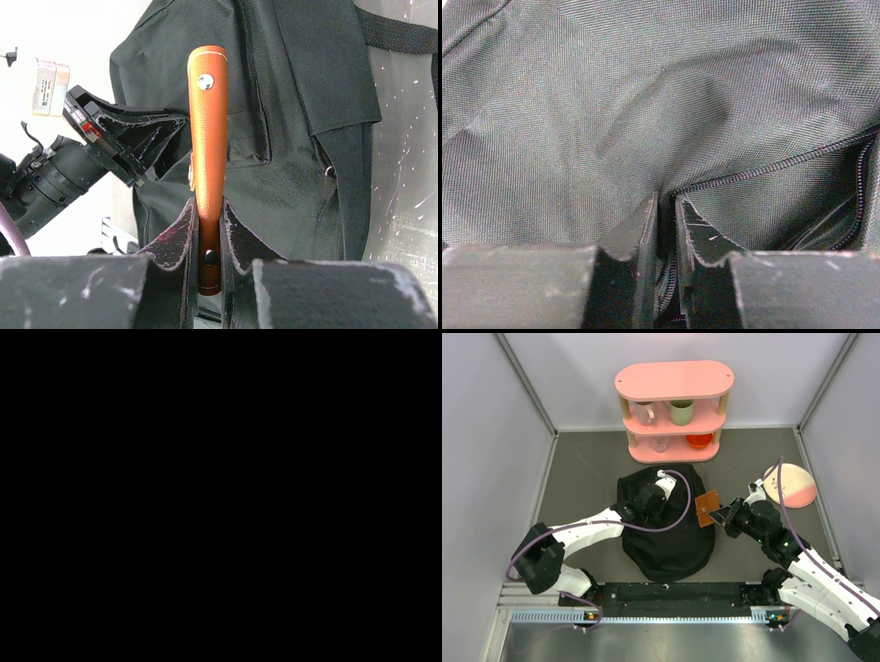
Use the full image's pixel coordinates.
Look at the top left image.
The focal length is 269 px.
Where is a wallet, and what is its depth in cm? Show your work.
Position in the image: (209, 116)
Edges: (207, 45), (213, 295)
Size in the image = sqrt((213 - 207)**2 + (295 - 45)**2) = 250 px
Physical size ~ 10.7 cm
Distance from the camera = focal length * physical size / size in the image = 269 * 10.7 / 250 = 11.5 cm
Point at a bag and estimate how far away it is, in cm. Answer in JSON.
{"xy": [301, 150], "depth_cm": 22.7}
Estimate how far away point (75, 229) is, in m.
0.765
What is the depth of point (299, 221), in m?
0.251
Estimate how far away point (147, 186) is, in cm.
40.8
